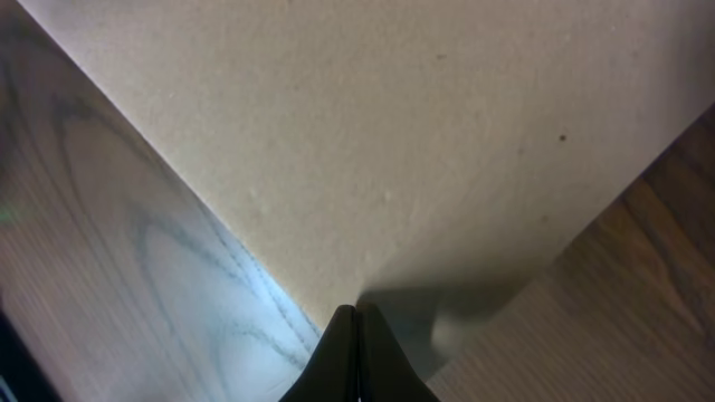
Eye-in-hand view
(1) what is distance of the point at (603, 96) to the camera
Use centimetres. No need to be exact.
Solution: 8
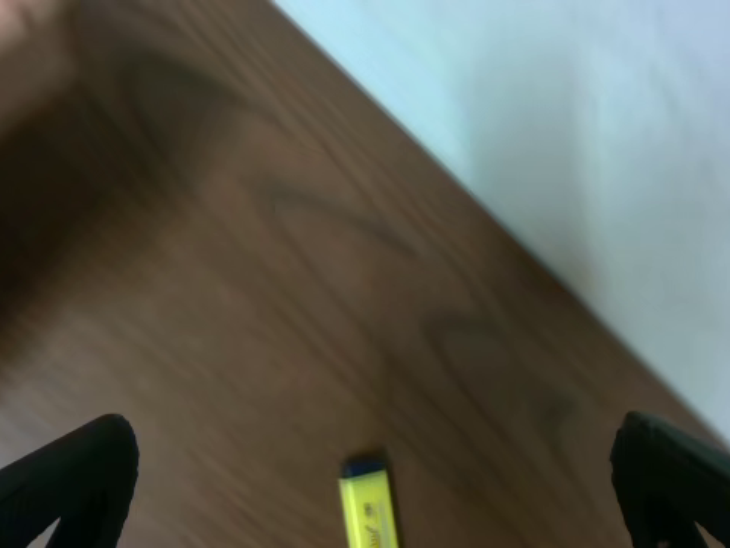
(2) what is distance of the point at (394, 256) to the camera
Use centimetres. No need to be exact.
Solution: 32
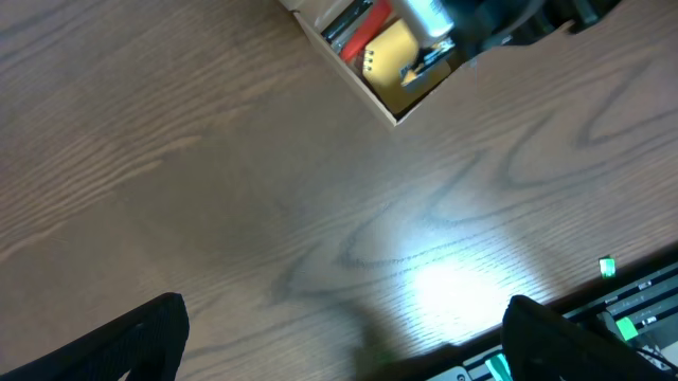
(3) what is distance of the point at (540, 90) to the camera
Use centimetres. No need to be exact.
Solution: 38
